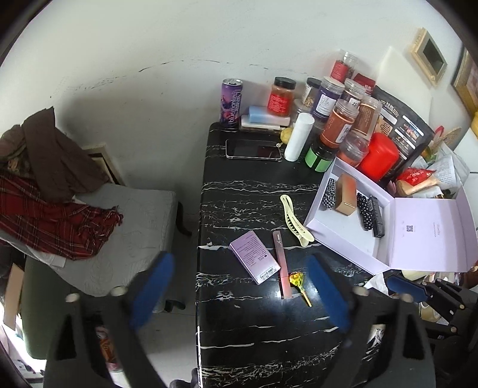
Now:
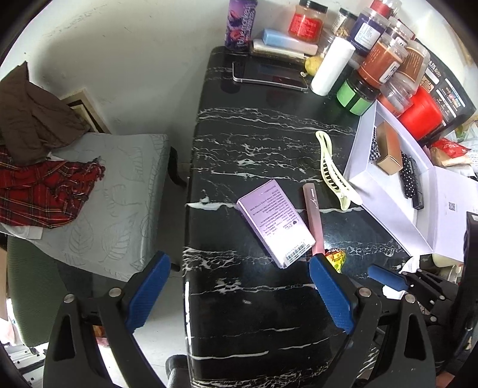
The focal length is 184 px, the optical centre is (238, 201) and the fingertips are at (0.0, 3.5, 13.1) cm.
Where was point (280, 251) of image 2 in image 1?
[256, 274]
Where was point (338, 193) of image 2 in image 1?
[298, 235]
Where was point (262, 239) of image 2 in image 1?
[245, 266]
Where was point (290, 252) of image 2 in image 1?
[263, 274]
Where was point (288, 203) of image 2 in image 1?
[261, 244]
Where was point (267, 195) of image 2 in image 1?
[247, 240]
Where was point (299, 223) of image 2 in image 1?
[268, 256]
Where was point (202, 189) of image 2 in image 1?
[208, 237]
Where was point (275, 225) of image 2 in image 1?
[253, 257]
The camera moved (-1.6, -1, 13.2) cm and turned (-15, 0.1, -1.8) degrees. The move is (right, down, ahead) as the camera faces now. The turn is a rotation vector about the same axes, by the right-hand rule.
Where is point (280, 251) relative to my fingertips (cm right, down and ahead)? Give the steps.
Same point in image 1: (256, 274)
Lens distortion: too large to triangulate
Depth ≈ 18.5 cm
Right of the camera ≈ 4.4 cm
Down from the camera ≈ 5.3 cm
Offset = (right, down, depth) - fingertips = (4.4, 5.3, 18.5) - (0.0, 3.5, 13.1) = (4.4, 1.8, 5.4) cm
Between the fingers? no
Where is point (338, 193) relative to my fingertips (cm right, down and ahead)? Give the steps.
Same point in image 1: (298, 235)
Lens distortion: too large to triangulate
Depth ≈ 21.6 cm
Right of the camera ≈ 13.2 cm
Down from the camera ≈ -1.1 cm
Offset = (right, down, depth) - fingertips = (13.2, -1.1, 21.6) - (0.0, 3.5, 13.1) = (13.2, -4.6, 8.5) cm
Between the fingers? no
